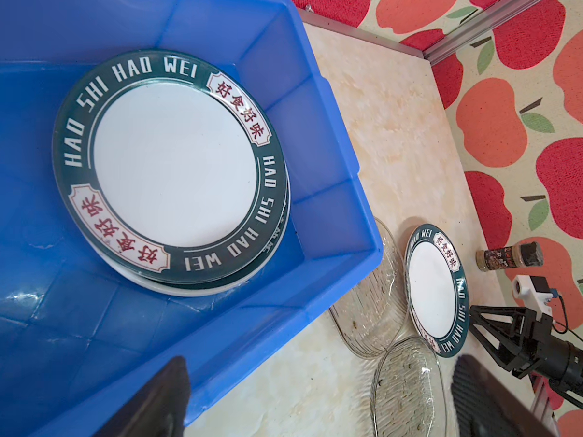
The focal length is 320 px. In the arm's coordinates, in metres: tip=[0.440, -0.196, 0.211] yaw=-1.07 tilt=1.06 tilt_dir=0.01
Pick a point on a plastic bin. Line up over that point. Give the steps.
Plastic bin: pixel (16, 341)
Going straight down, the gripper lands at: (140, 353)
Gap right in the picture ≈ -0.069 m
Gap up in the picture ≈ 0.008 m
Picture right, in the arm's axes = (cos(yaw), sin(yaw)) = (cos(-1.07), sin(-1.07)) = (0.480, -0.877)
Picture up, in the arm's axes = (-sin(yaw), cos(yaw)) = (0.877, 0.480)
Move = gap right × picture right + gap up × picture up = -0.069 × (0.480, -0.877) + 0.008 × (0.877, 0.480) = (-0.026, 0.064) m
Goal = tip + move = (0.440, -0.196) + (-0.026, 0.064) = (0.414, -0.132) m
Length of the move = √((-0.026)² + 0.064²) = 0.069 m
Lined up before the move (within 0.02 m)? 0.069 ≥ 0.02, so no
